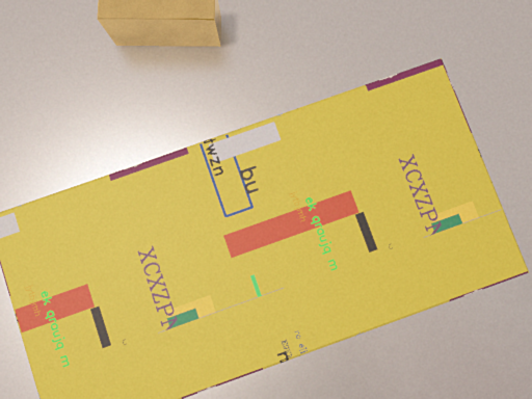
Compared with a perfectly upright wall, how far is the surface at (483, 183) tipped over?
around 89 degrees
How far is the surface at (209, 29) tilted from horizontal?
around 90 degrees
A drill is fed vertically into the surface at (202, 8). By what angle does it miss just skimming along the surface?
around 90 degrees
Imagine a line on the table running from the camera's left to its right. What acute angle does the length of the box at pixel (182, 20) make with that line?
around 1 degree
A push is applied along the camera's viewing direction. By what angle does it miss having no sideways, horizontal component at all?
around 6 degrees
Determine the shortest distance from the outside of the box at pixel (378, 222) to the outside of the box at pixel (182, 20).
around 135 millimeters
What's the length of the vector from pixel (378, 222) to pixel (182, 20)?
around 274 millimeters
